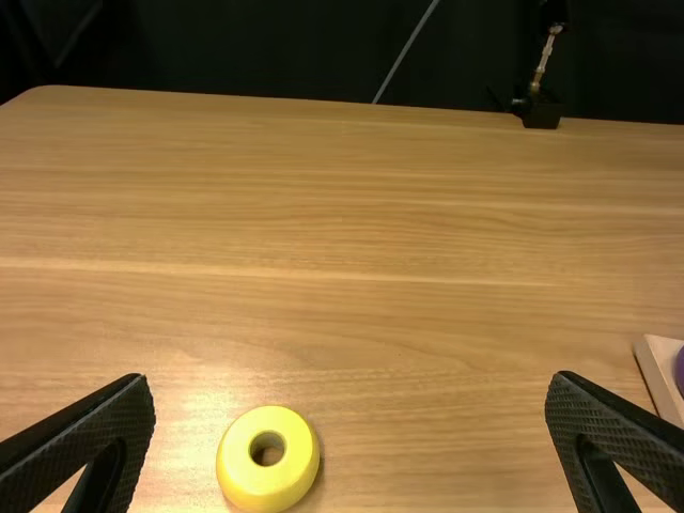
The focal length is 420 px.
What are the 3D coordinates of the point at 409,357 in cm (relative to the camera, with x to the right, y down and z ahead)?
(4.0, 6.5, 26.2)

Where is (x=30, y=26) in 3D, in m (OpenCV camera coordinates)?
(-0.425, -0.308, 0.560)

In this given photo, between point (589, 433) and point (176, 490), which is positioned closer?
point (589, 433)

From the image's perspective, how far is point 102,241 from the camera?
1.070 ft

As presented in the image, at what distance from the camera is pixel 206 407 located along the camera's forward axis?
227 mm

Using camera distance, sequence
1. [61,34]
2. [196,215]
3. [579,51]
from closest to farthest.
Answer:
1. [196,215]
2. [61,34]
3. [579,51]

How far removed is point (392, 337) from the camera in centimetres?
27.3

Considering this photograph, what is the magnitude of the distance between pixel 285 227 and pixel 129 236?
4.90 inches

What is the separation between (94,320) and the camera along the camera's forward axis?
267mm

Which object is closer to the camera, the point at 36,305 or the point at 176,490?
the point at 176,490

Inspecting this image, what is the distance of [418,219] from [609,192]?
22.5 centimetres

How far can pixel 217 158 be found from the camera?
437 millimetres

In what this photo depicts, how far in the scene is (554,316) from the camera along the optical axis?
0.296 m

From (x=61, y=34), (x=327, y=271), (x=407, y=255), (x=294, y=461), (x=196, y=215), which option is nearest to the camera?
(x=294, y=461)

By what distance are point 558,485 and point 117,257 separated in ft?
1.047

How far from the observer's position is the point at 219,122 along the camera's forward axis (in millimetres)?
507

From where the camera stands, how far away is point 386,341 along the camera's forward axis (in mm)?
270

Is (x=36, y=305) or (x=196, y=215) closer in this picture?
(x=36, y=305)

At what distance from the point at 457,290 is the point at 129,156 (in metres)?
0.354

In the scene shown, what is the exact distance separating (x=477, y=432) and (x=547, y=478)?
0.127 ft

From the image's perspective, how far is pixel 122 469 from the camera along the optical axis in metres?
0.070

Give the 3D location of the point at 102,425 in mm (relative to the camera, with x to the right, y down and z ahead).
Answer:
(-40, 28, 67)

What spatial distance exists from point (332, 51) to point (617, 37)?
0.438 m
